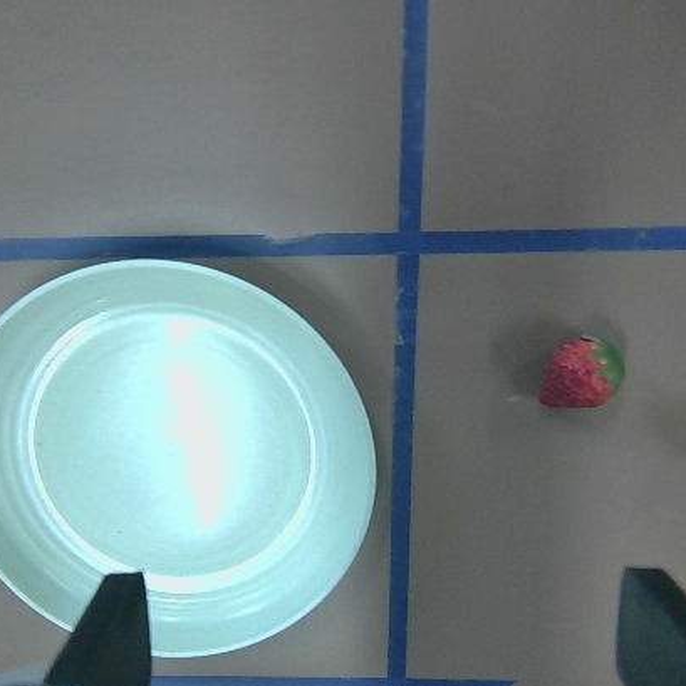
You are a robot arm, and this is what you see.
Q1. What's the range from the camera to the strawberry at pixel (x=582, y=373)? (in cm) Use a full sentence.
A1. The z-distance from the camera to the strawberry at pixel (x=582, y=373) is 33.1 centimeters.

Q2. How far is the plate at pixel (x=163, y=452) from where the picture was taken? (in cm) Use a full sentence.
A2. The z-distance from the camera to the plate at pixel (x=163, y=452) is 37.3 centimeters.

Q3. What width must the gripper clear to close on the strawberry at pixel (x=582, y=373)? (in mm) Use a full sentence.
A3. The strawberry at pixel (x=582, y=373) is roughly 29 millimeters across.

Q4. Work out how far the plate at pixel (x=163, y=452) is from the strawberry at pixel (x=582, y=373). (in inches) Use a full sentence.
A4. The distance from the plate at pixel (x=163, y=452) to the strawberry at pixel (x=582, y=373) is 7.6 inches.

